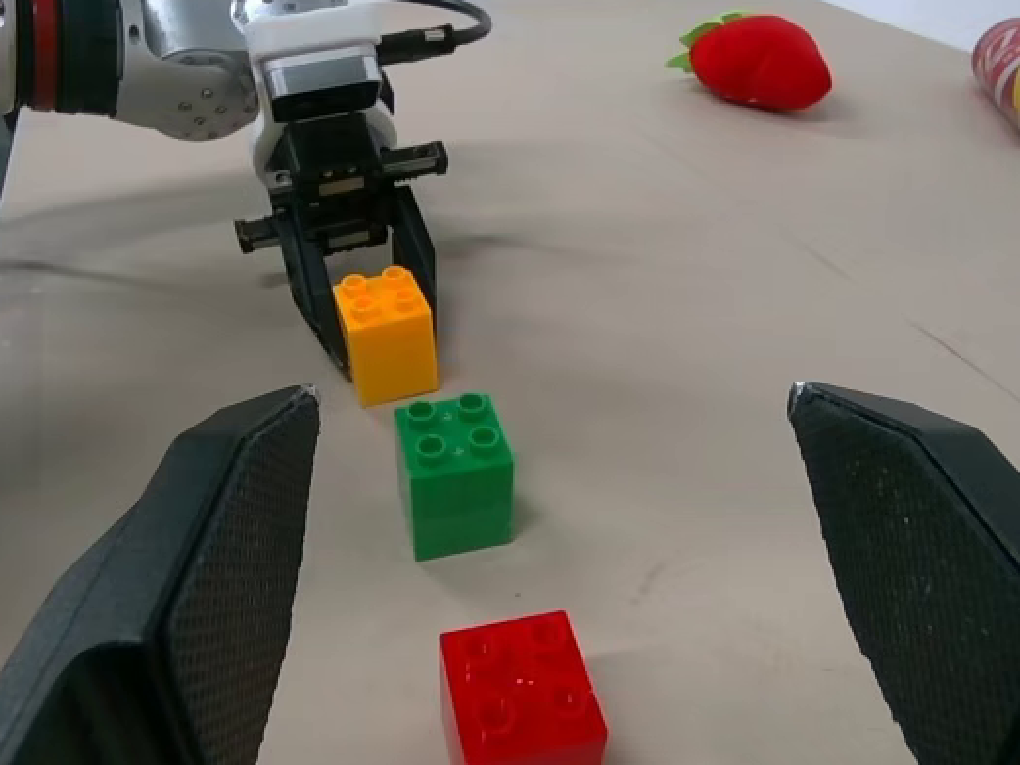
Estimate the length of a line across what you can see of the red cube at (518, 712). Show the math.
True span ≈ 3.3 cm
Endpoints: (446, 724), (598, 699)
Span in the image = √((598 - 446)² + (724 - 699)²) = 154 px
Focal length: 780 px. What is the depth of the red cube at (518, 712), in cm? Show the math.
Depth = focal length · true span / span in the image = 780 · 3.3 / 154 = 16.7 cm
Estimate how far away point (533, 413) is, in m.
0.297
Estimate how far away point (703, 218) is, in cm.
43.2
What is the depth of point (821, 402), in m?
0.094
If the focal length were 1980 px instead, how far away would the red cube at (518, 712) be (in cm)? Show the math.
Depth = focal length · true span / span in the image = 1980 · 3.3 / 154 = 42.4 cm
